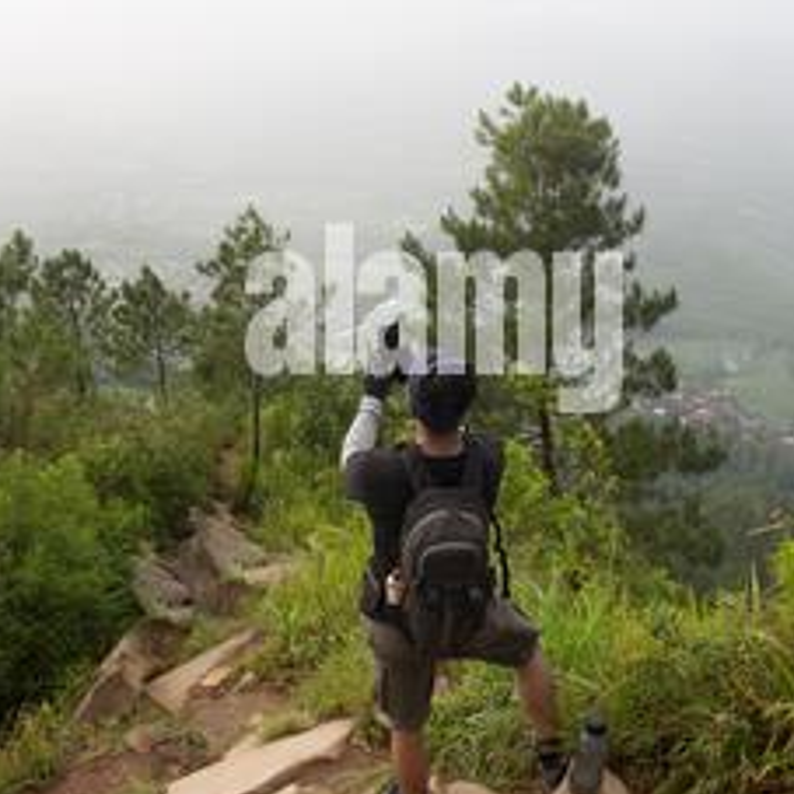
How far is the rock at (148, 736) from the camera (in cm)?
543.8
